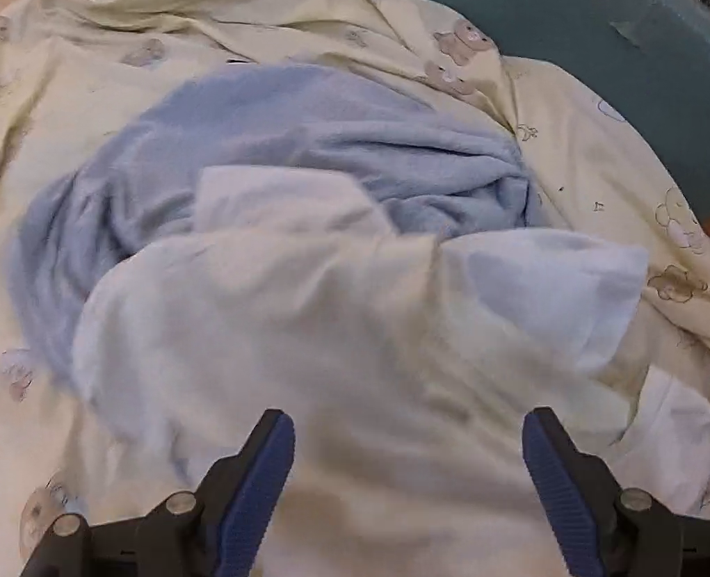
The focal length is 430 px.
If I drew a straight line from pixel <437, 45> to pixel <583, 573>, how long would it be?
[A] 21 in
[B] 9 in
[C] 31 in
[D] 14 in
D
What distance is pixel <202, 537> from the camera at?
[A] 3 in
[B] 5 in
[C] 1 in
A
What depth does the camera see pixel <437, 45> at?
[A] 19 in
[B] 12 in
B
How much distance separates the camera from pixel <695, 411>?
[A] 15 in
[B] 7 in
B
